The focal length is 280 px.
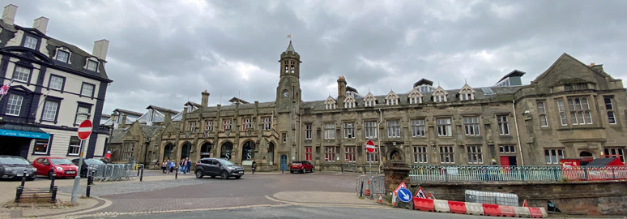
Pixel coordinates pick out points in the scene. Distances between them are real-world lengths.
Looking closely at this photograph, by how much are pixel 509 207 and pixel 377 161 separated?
2144 cm

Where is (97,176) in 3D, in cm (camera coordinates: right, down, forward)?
(-1300, 402, 1659)

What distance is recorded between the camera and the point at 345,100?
36.7m

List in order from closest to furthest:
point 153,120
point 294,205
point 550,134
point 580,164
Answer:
point 294,205 < point 580,164 < point 550,134 < point 153,120

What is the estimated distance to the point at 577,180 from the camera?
15.6 metres

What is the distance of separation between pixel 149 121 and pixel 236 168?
42.2m

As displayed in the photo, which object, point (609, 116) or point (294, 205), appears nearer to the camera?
point (294, 205)

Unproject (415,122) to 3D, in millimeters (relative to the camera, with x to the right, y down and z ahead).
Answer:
(12189, 1590, 32781)

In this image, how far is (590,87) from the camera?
2489cm

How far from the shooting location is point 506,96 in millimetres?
29516

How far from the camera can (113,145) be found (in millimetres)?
44312

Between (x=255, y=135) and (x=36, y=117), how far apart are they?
20.5 meters

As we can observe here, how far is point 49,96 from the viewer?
25406mm

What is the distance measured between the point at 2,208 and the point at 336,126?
3072 cm

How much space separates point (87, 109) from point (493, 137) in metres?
42.4

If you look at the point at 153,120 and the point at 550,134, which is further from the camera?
the point at 153,120

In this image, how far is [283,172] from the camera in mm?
32625

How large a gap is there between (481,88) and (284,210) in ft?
112

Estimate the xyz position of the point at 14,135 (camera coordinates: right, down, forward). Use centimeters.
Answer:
(-2390, 204, 2206)

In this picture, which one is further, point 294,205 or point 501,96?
point 501,96

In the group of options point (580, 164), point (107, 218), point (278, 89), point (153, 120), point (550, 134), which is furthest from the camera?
point (153, 120)

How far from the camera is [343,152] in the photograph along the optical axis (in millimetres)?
34844

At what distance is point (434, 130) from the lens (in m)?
31.7
